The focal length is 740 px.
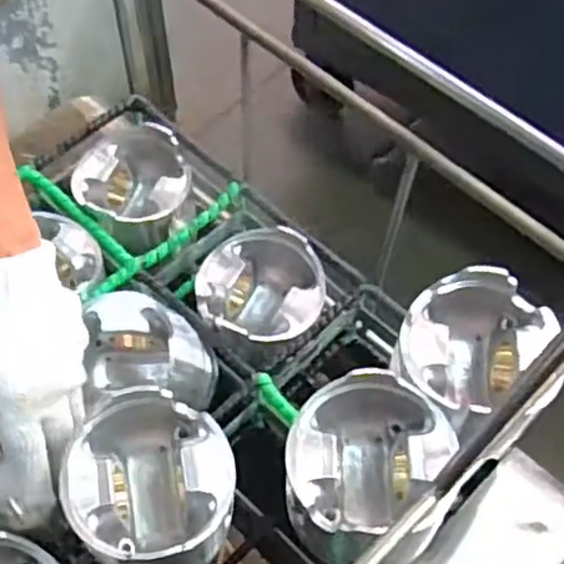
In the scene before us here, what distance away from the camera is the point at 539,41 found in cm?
138.1

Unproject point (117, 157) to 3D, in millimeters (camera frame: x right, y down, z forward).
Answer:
(-164, -120, 746)

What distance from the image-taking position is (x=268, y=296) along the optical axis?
0.710 m

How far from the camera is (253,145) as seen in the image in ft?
5.857

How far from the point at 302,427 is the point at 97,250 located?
0.931 feet

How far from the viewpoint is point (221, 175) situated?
2.384ft

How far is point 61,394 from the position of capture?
1.584 feet

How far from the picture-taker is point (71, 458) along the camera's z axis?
0.463m

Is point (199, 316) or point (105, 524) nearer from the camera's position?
point (105, 524)

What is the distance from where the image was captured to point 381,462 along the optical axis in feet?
1.746

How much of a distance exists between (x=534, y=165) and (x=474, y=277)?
1.073m

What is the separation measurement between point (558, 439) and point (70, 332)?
1.238 meters

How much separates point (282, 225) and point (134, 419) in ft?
0.780

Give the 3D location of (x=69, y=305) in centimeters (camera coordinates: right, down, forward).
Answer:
(-14.4, 1.7, 49.4)

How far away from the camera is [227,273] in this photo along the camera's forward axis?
0.660 m

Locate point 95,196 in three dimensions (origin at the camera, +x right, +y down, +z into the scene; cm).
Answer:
(-18.1, -8.0, 71.9)

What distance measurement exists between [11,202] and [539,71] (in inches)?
46.24

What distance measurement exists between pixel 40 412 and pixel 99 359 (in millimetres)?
149

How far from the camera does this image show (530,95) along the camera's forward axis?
1442 millimetres

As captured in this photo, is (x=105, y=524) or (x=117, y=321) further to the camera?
(x=117, y=321)
